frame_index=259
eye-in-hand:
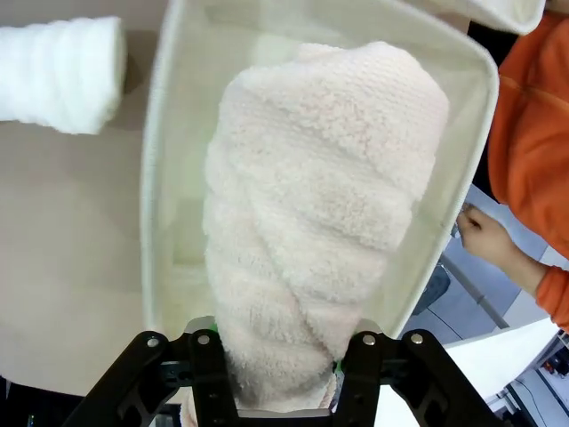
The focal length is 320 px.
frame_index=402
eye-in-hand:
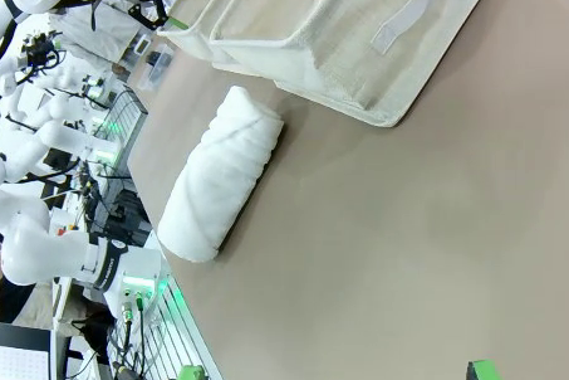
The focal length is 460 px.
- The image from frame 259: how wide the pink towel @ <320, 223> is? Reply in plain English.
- About 6.0 centimeters.
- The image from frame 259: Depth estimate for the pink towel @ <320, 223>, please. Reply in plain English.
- That's 8.5 centimeters.
